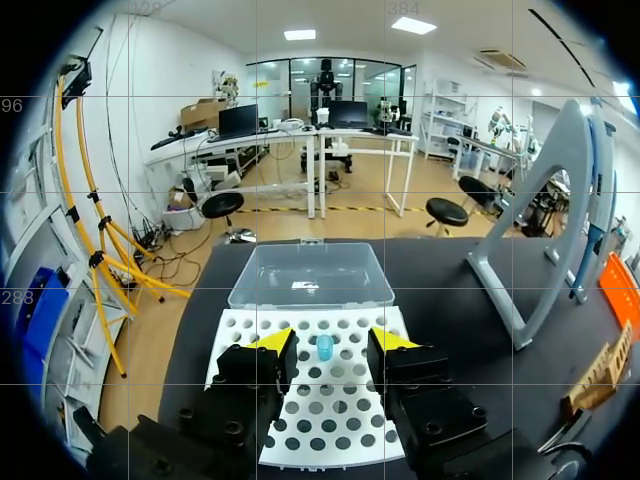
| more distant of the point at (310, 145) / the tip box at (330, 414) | the point at (310, 145) |
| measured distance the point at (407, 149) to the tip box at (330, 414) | 5.05 m |
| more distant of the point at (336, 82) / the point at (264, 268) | the point at (336, 82) |
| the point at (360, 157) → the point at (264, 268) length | 3.59 m |
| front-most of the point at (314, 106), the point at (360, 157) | the point at (314, 106) |
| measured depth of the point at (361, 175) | 2.69 m |
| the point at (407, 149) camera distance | 4.20 m |
